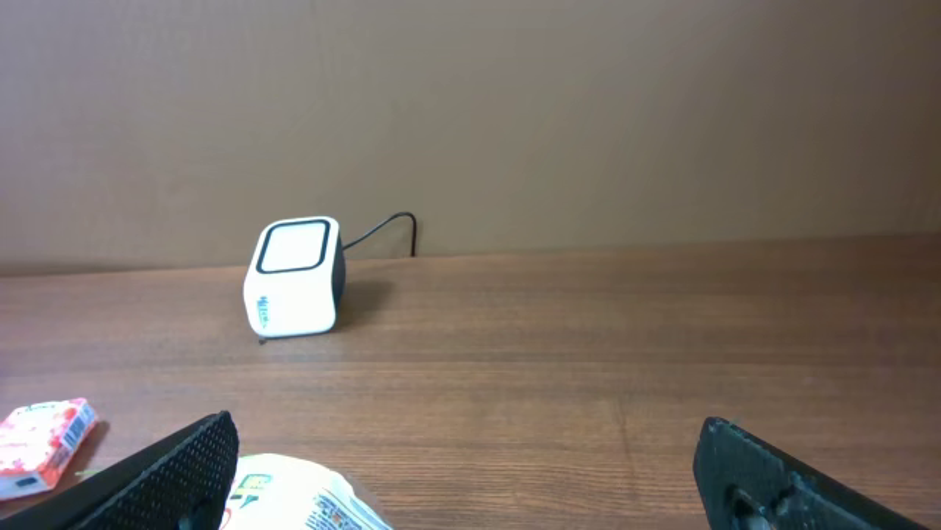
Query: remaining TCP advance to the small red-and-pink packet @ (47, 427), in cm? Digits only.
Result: 19.8
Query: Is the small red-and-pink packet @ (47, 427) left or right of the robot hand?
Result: left
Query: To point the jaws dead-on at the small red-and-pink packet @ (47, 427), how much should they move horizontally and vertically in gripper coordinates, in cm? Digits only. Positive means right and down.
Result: -31.6, 18.8
